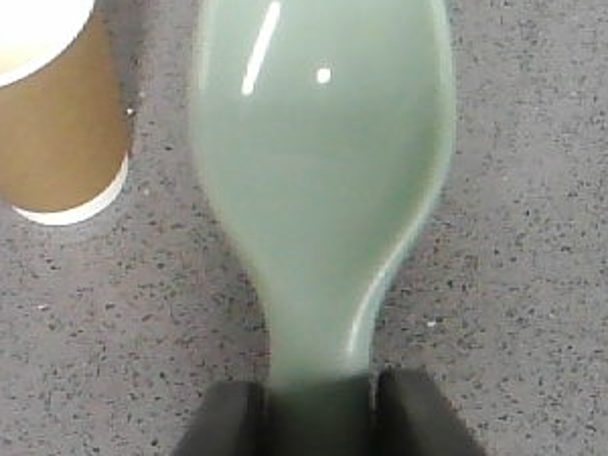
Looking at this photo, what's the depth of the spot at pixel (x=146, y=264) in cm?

43.9 cm

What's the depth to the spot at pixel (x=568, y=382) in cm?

40.7 cm

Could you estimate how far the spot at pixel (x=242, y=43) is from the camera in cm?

15.8 cm

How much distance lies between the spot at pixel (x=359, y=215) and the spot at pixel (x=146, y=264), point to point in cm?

31.2 cm

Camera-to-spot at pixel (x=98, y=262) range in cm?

44.1 cm

